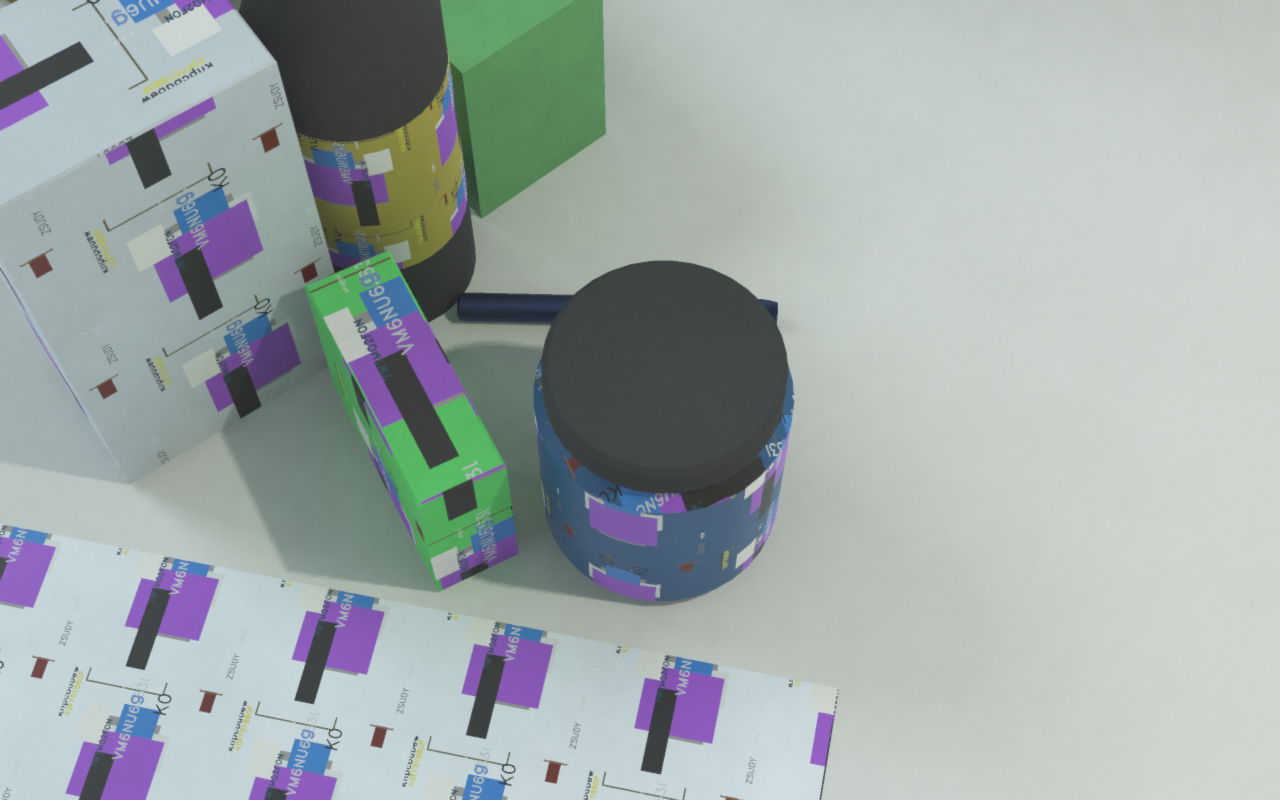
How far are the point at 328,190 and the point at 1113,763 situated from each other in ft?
1.01

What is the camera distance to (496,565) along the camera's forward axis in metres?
0.62

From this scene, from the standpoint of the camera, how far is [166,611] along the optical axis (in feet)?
2.00

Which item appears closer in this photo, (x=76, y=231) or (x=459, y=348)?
(x=76, y=231)

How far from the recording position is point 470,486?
0.56 metres

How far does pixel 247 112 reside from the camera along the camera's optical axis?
1.699 ft

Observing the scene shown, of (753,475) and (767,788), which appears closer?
(753,475)

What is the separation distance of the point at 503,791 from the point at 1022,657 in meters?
0.17

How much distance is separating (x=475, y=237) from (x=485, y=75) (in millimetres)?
80

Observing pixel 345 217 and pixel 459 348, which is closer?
pixel 345 217

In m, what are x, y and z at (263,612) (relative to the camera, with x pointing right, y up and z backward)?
(-0.124, -0.070, -0.610)

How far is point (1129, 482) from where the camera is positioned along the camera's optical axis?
633mm

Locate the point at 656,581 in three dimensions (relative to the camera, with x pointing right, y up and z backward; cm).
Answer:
(0.5, -5.8, -59.1)

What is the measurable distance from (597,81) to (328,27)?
163 millimetres

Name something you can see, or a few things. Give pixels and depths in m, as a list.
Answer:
- jar (662,428): 0.534 m

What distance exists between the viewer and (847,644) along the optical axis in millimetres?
605

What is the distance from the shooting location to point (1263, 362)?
65.4cm

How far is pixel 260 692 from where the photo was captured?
23.51 inches
